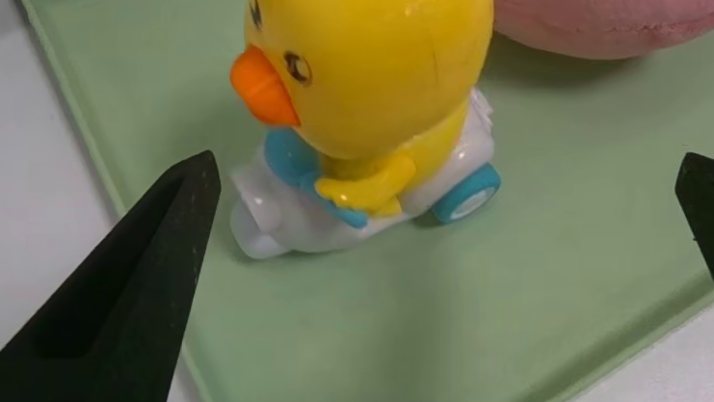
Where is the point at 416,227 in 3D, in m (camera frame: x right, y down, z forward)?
(0.021, 0.009, 0.216)

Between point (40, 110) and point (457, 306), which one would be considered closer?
point (457, 306)

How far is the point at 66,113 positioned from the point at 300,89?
0.501ft

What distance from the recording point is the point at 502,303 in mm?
205

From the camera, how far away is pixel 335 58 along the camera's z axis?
12.0cm

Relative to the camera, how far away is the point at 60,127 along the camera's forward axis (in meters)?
0.24

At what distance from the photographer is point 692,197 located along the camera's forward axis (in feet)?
0.37

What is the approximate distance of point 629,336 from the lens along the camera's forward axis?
7.84 inches

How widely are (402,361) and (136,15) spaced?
171 millimetres

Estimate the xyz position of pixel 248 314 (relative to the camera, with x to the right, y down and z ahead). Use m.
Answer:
(-0.035, 0.037, 0.208)

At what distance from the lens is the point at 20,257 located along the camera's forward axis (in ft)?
0.73

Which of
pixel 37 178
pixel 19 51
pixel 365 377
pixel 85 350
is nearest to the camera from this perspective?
pixel 85 350

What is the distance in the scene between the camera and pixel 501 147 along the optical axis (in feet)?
0.74

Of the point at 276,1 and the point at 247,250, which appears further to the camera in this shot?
the point at 247,250

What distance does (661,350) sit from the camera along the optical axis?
199mm

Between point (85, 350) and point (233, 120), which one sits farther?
point (233, 120)

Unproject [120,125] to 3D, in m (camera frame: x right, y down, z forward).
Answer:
(-0.087, -0.028, 0.235)

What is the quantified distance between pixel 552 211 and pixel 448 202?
0.141 ft

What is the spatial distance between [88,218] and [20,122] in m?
0.05

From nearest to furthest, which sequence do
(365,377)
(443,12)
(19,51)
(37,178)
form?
(443,12) → (365,377) → (37,178) → (19,51)

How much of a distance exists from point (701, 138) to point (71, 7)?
0.25 m

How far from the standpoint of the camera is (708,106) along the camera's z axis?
0.746 ft

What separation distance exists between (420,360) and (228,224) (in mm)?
80
